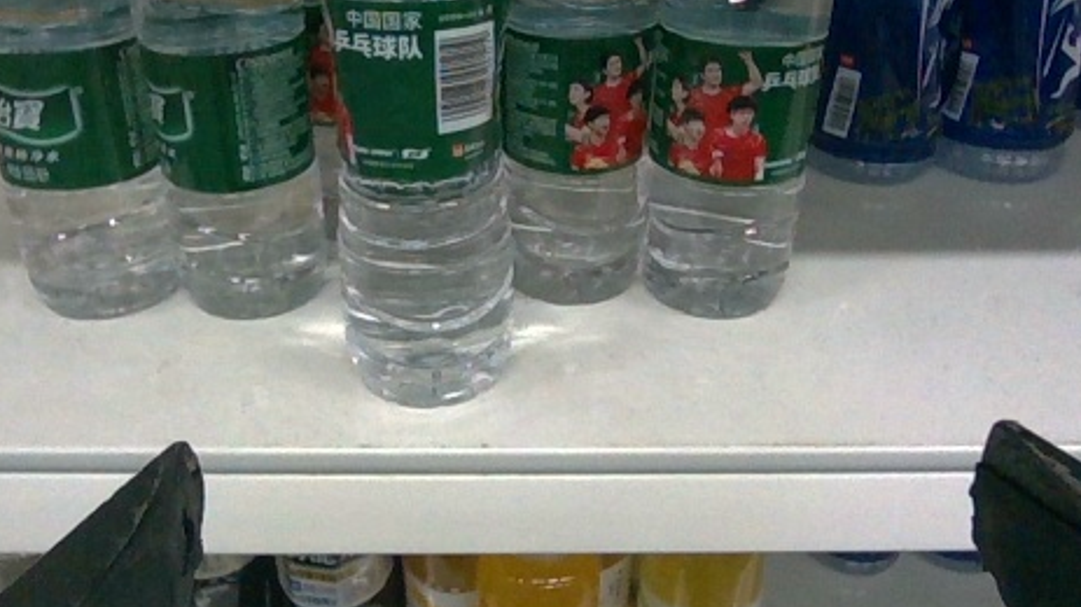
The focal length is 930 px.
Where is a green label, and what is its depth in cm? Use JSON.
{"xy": [66, 110], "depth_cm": 34.1}
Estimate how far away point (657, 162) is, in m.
0.367
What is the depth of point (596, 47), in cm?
33.8
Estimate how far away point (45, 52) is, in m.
0.331
